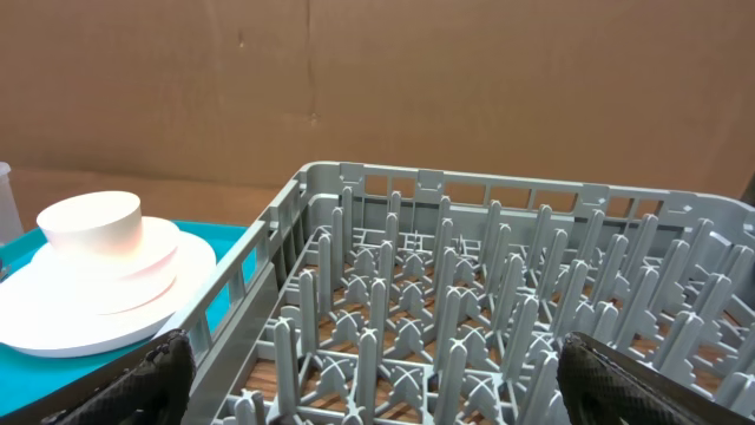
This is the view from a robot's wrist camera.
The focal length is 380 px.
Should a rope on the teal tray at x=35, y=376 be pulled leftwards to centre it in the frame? no
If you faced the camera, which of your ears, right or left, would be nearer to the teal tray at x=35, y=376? right
